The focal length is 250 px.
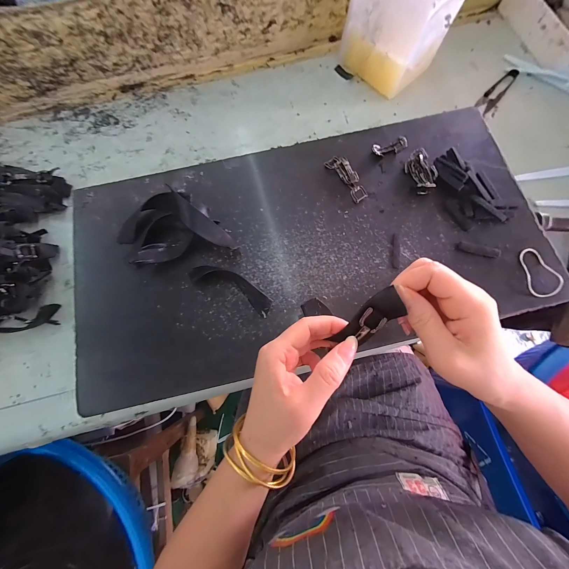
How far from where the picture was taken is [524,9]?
1.379 ft

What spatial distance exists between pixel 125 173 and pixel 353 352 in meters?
0.42

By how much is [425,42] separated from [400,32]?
4.5cm

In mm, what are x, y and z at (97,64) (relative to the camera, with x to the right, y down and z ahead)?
(-294, -344, 389)

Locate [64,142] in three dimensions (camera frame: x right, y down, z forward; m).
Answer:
(-0.362, -0.234, 0.407)

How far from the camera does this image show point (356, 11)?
13.86 inches

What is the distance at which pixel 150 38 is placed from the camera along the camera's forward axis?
375mm

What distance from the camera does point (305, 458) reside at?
0.33 metres

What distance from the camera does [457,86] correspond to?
41.9 cm

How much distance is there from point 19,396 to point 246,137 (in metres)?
0.47

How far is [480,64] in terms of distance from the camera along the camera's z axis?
16.89 inches

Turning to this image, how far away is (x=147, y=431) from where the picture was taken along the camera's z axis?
730 millimetres

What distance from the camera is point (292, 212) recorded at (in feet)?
1.09

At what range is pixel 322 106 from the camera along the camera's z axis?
0.41 metres

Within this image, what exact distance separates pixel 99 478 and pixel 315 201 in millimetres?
562

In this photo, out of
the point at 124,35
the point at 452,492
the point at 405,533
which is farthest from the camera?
the point at 124,35

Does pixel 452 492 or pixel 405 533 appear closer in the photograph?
pixel 405 533

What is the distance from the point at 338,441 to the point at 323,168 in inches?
14.69

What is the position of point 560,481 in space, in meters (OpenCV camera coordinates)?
(0.260, 0.185, 0.233)

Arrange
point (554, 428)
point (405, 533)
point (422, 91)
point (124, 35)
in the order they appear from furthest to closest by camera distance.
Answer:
1. point (422, 91)
2. point (124, 35)
3. point (554, 428)
4. point (405, 533)

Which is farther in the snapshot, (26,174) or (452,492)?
(26,174)

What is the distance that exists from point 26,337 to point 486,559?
504 millimetres

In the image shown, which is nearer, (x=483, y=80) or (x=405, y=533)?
(x=405, y=533)
